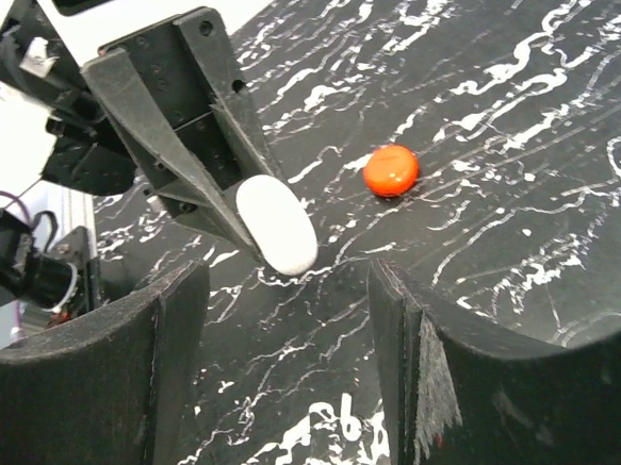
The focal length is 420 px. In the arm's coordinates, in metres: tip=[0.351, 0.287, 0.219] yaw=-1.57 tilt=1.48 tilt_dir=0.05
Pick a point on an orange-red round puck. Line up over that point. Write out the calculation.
Orange-red round puck: at (391, 169)
Where the gripper would land: (422, 379)
Error right in the image ≈ 0.007 m, ignoring height (the point only appears left of the landing spot because of the viewpoint)
Error up in the image ≈ 0.172 m
Image right, in the arm's axes = (cos(yaw), sin(yaw)) = (cos(-1.57), sin(-1.57)) = (0.001, -1.000)
Image up, in the arm's axes = (-sin(yaw), cos(yaw)) = (1.000, 0.001)
Move = error right × image right + error up × image up = 0.007 × (0.001, -1.000) + 0.172 × (1.000, 0.001) = (0.172, -0.007) m
Goal = tip + move = (0.351, 0.287) + (0.172, -0.007) = (0.523, 0.280) m
Length of the move = √(0.172² + (-0.007)²) = 0.172 m
Lined up already (within 0.02 m)? 0.172 ≥ 0.02, so no
